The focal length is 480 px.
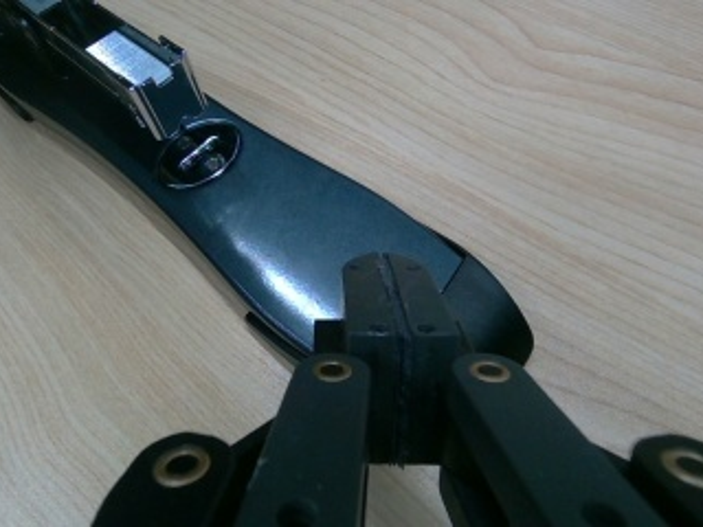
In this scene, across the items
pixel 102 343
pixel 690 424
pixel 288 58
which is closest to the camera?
pixel 690 424

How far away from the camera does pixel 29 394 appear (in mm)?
127

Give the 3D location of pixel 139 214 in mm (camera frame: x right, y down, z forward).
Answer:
(-69, -16, 154)

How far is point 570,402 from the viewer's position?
116mm

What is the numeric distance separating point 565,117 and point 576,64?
0.027m

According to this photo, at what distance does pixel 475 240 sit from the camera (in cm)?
14.0

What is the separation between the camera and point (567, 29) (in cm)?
18.2

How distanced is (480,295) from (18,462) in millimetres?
123

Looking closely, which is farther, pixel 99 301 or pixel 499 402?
pixel 99 301

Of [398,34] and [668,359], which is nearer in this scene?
[668,359]

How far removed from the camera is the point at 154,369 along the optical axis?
0.128 metres

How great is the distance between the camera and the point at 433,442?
0.075 metres

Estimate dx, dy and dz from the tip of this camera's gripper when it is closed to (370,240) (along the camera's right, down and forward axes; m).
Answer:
(-0.001, -0.013, 0.015)

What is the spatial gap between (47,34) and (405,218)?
4.86 inches

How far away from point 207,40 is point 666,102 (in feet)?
0.571

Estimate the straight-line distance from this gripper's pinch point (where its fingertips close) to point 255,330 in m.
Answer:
0.039

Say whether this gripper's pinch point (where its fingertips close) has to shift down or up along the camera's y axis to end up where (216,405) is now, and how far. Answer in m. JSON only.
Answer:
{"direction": "down", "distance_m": 0.030}

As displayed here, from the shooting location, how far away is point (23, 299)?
142 mm

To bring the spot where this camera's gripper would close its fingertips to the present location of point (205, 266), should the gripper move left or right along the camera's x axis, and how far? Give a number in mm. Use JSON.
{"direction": "left", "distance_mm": 50}

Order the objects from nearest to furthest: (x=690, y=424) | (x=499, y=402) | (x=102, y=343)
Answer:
(x=499, y=402) → (x=690, y=424) → (x=102, y=343)

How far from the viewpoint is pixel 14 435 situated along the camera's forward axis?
0.398ft

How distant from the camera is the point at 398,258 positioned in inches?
3.78

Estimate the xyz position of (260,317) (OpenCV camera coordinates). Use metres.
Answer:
(-0.024, 0.014, 0.124)

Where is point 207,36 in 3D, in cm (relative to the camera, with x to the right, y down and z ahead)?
(-6.1, -9.6, 19.9)

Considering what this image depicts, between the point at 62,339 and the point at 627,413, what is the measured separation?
0.150m

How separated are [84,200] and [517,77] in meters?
0.157

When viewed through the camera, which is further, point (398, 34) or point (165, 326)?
point (398, 34)
